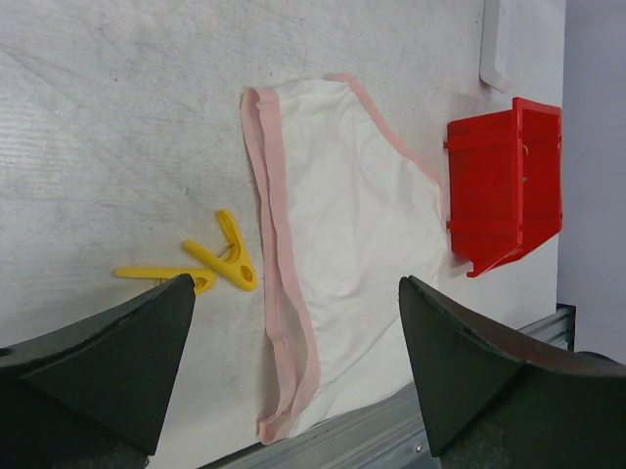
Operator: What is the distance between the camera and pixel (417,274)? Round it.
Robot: 0.37 m.
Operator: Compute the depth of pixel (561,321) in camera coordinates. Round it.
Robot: Maybe 0.68 m.
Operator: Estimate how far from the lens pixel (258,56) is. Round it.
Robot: 0.27 m.
